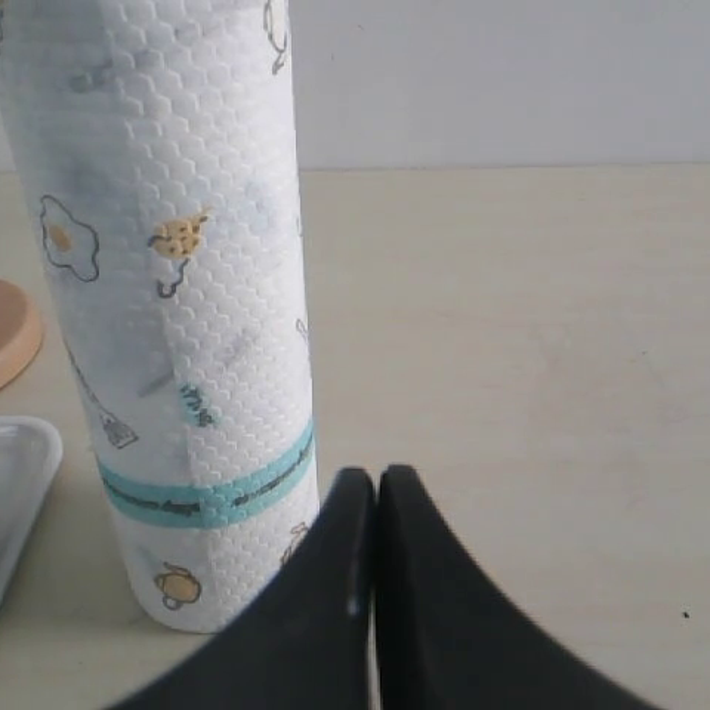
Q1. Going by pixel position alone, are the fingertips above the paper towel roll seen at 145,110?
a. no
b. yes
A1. a. no

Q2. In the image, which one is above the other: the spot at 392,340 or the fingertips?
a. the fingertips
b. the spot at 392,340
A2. b. the spot at 392,340

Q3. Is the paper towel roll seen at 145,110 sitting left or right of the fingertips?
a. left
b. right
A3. a. left

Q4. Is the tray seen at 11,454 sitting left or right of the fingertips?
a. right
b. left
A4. b. left

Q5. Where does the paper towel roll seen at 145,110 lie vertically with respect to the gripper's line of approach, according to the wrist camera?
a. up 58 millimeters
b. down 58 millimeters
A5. a. up 58 millimeters

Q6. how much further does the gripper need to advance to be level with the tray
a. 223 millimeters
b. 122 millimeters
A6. a. 223 millimeters

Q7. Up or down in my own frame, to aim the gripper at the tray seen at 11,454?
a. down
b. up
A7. a. down

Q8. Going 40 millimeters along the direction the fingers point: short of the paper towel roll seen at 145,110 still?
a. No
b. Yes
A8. b. Yes

